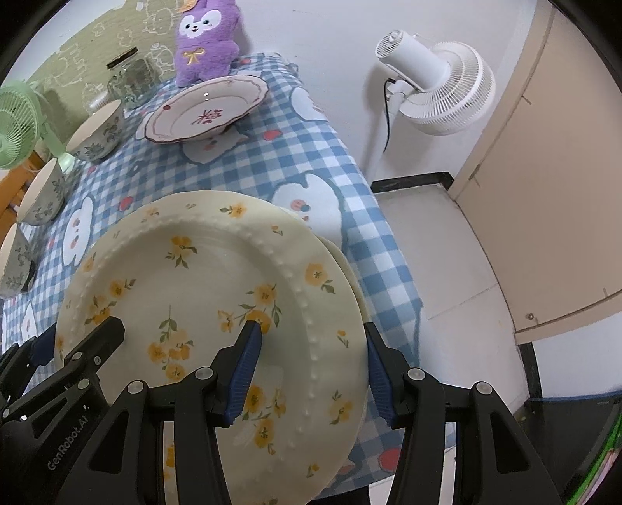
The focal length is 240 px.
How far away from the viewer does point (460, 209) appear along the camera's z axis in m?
1.068

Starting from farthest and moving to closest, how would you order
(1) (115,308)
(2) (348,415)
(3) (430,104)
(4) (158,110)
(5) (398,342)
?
(3) (430,104)
(4) (158,110)
(5) (398,342)
(1) (115,308)
(2) (348,415)

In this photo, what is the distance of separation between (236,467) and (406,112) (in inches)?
25.95

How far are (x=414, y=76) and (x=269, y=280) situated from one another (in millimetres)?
544

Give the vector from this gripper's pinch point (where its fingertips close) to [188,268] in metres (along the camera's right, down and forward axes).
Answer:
(-0.075, -0.036, 0.005)

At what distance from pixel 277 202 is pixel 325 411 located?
0.171 m

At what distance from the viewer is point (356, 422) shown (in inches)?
3.37

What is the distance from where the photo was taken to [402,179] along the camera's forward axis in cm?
104.4

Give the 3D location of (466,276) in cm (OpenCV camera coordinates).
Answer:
(72.9, 4.2, 93.9)

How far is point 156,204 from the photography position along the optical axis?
0.135m

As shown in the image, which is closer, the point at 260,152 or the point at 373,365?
the point at 373,365

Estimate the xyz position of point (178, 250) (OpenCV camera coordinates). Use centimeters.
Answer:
(-8.2, -1.0, 13.4)

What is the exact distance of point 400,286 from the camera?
6.92 inches

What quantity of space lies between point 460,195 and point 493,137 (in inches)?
15.83

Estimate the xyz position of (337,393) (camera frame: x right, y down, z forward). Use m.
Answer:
(0.012, 0.054, 0.092)

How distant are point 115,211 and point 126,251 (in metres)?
0.155

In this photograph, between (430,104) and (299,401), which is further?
(430,104)

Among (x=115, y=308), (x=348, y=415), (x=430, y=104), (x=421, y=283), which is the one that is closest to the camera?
(x=348, y=415)

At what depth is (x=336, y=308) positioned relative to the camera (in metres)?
0.108

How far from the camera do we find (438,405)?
57 millimetres

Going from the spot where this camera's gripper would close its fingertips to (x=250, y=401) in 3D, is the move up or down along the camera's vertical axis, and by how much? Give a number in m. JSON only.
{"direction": "down", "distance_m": 0.034}

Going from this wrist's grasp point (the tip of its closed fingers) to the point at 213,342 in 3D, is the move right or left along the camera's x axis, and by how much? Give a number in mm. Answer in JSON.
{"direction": "left", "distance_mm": 55}

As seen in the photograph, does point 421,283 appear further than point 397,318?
Yes

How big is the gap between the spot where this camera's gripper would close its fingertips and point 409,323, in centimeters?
8.2

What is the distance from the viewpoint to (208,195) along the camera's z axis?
0.448 feet

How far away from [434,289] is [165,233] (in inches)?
40.06

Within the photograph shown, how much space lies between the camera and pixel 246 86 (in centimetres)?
26.5
